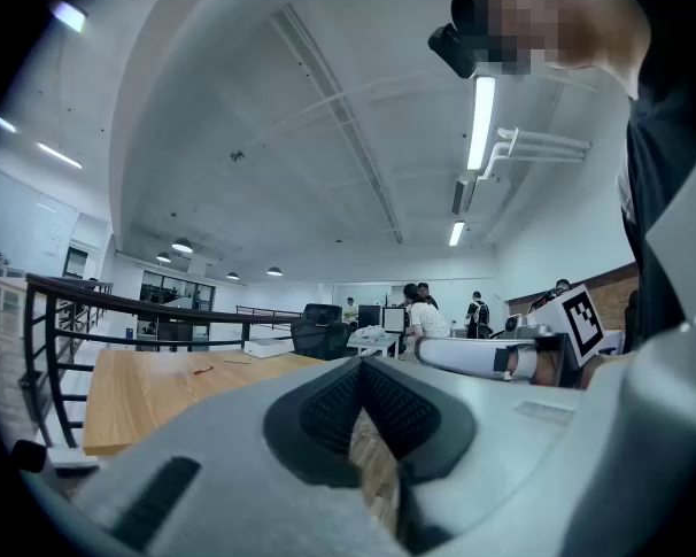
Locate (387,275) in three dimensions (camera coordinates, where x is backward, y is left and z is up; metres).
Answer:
(-5.393, -1.258, 0.108)

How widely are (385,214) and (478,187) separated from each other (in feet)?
7.546

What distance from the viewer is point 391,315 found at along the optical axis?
297.8 cm

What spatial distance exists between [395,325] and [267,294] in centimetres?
524.4

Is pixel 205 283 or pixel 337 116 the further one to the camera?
pixel 205 283

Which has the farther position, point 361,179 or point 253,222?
point 253,222

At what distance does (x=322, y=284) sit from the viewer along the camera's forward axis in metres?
5.818

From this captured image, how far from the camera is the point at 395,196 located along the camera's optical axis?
3294 mm

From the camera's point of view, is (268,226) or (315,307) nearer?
(315,307)

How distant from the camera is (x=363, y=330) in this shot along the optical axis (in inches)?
99.71

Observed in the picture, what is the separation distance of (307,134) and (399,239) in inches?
153.49

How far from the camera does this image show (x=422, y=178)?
8.901ft

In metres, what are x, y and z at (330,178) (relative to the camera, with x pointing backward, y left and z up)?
(-3.147, 0.373, 1.988)

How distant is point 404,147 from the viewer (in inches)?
84.31

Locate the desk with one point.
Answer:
[134,385]

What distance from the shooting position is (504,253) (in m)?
3.597

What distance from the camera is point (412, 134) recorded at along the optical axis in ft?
6.206

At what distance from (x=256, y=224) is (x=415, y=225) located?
15.133 ft
